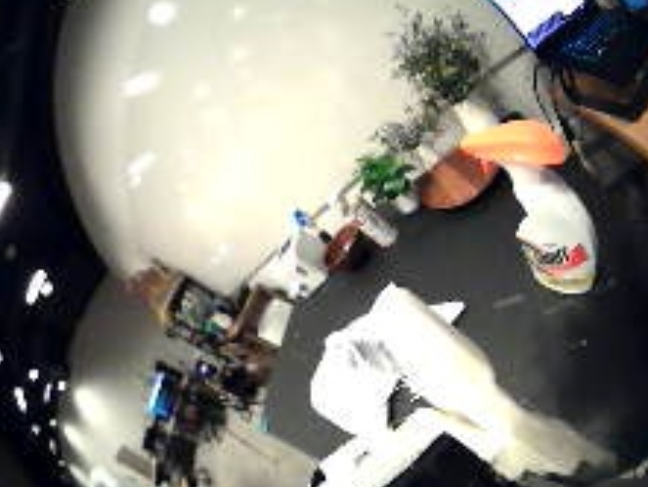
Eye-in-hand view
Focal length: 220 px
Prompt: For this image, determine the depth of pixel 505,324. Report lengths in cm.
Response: Roughly 27.3 cm from the viewpoint.

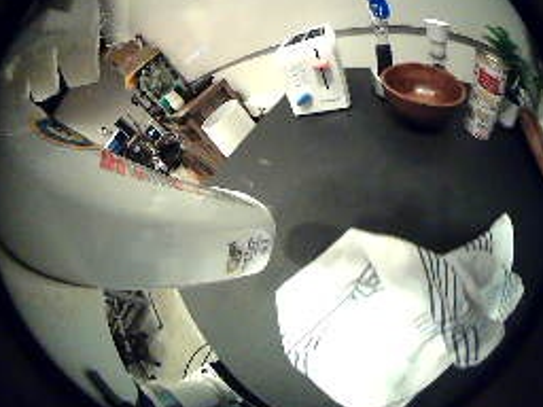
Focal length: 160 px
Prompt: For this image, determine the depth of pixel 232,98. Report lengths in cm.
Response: Roughly 95.9 cm from the viewpoint.

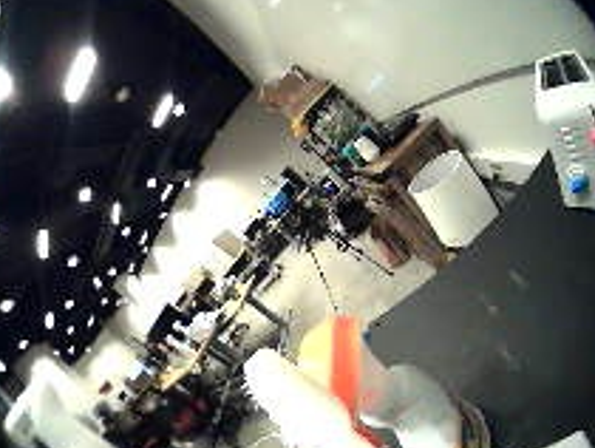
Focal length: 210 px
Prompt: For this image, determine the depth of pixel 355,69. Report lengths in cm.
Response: Roughly 123.5 cm from the viewpoint.

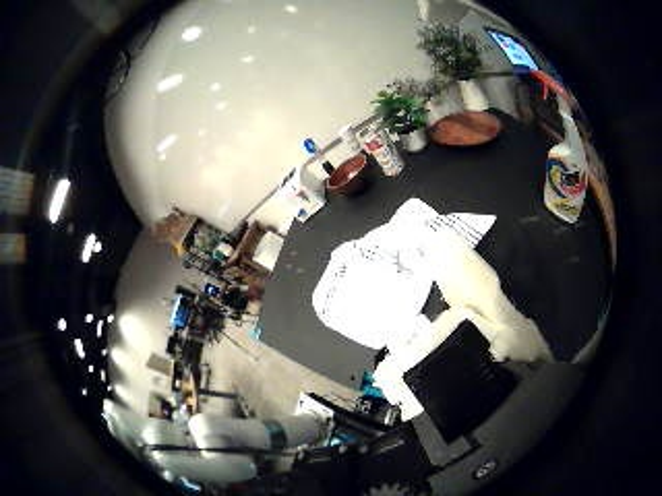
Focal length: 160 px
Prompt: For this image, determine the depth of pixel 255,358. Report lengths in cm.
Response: Roughly 170.4 cm from the viewpoint.

